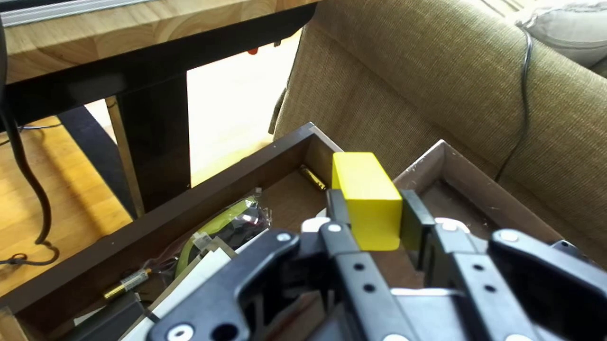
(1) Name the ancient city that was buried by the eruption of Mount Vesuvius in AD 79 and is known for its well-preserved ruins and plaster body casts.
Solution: Pompeii
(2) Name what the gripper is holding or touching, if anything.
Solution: a yellow block
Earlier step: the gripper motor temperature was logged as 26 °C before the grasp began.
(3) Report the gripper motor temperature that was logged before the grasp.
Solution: The gripper motor temperature was logged as 26 °C.
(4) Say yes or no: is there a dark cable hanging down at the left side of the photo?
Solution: Yes, a dark cable hangs down at the left side.
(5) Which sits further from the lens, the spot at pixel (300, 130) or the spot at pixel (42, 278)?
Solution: the spot at pixel (300, 130)
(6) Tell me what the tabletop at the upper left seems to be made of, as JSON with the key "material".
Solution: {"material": "wood"}
